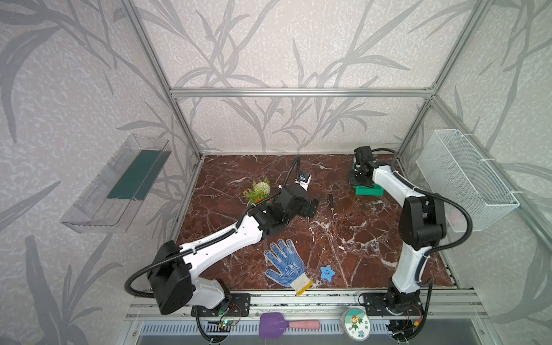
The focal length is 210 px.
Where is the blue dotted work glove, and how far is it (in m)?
(292, 274), 0.817 m
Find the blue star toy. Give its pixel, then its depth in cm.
(327, 272), 81.1 cm
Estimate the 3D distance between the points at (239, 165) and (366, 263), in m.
0.80
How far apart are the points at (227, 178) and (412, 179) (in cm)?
102.1
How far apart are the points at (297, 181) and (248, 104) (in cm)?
57.7
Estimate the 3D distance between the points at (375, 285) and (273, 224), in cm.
53.3
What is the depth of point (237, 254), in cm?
87.0
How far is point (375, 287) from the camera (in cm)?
79.6
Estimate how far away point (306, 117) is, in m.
1.10
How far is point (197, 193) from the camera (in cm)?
106.9
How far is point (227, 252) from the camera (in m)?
0.48
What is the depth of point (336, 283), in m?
0.80
